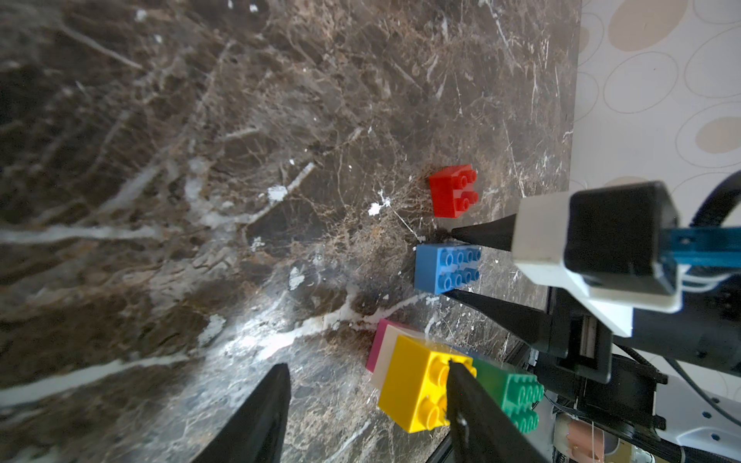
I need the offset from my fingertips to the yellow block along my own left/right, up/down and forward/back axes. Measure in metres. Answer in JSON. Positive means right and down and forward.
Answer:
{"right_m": 0.020, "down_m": 0.022, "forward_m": 0.006}
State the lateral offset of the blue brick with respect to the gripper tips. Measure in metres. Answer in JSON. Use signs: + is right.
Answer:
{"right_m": 0.059}
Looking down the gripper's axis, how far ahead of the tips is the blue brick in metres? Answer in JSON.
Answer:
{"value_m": 0.098}
